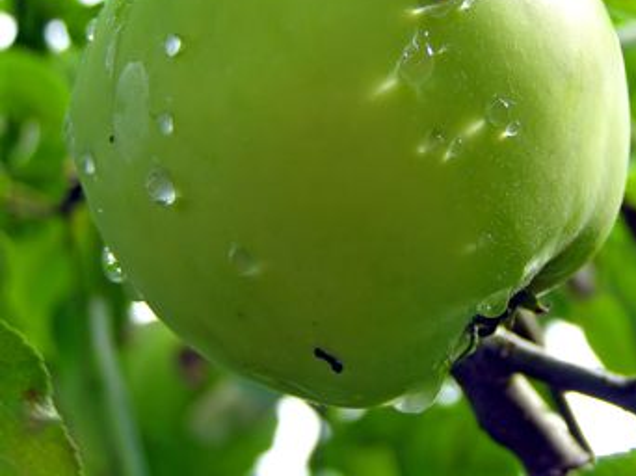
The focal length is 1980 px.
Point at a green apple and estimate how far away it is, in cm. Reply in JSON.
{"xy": [350, 121], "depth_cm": 24.7}
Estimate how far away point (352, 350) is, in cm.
25.8
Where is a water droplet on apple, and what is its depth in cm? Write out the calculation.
Pixel: (131, 110)
Opposite edges: (129, 158), (136, 62)
Size in the image = sqrt((136 - 129)^2 + (158 - 62)^2) = 96 px
Real size ≈ 1.3 cm
Distance = focal length * real size / size in the image = 1980 * 1.3 / 96 = 26.8 cm
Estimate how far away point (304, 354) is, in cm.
25.9
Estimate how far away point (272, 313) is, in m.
0.255
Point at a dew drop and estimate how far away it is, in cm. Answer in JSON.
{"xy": [417, 60], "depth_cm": 24.8}
